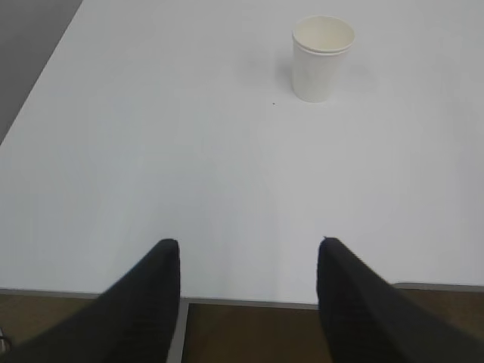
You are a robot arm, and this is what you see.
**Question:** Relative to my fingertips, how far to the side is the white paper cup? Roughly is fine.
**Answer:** 10 cm to the right

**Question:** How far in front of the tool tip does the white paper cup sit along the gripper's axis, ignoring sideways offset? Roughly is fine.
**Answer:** 41 cm

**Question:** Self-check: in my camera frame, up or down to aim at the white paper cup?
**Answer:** up

